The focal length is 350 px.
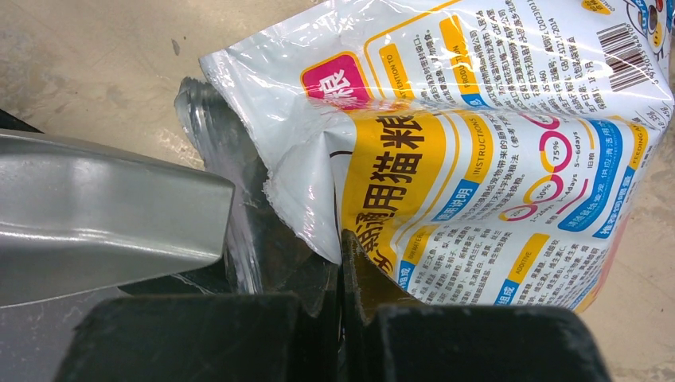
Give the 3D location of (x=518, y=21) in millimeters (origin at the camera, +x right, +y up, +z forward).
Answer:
(85, 85, 167)

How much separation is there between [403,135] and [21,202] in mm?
180

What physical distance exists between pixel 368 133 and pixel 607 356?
0.421 m

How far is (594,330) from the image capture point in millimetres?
368

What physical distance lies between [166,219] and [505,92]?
0.611 feet

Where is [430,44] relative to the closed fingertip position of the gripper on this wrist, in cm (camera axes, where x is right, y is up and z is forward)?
(4.4, 9.9, 1.8)

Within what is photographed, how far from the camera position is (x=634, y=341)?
0.369 m

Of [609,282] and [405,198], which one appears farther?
[609,282]

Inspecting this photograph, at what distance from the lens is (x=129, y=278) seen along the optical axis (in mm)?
178

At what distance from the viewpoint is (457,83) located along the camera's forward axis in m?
0.168

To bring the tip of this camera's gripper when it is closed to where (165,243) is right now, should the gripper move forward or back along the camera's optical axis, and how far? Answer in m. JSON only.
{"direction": "forward", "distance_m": 0.039}

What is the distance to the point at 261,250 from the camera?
215mm

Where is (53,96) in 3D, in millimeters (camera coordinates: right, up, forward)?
(-286, 98, 336)

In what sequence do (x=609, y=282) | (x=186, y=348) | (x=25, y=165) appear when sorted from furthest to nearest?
(x=609, y=282) > (x=25, y=165) > (x=186, y=348)

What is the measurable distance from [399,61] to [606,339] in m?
0.395

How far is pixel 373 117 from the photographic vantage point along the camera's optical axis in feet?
0.449

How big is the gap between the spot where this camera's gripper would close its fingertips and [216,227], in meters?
0.086

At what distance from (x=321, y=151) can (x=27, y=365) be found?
0.491 metres

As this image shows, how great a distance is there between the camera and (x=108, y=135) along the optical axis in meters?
0.343

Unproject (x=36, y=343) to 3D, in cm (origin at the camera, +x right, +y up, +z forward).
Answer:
(-34.7, -16.6, 38.5)

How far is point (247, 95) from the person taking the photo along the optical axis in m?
0.162

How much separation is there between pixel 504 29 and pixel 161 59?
30.2 centimetres

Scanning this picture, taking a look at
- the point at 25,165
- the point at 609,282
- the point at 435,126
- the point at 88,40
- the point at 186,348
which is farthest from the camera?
the point at 609,282

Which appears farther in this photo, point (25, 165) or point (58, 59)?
point (58, 59)

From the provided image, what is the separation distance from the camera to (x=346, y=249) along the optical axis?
11.9 centimetres

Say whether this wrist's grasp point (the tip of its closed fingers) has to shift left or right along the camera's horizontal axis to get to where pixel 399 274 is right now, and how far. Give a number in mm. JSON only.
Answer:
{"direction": "right", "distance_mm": 30}
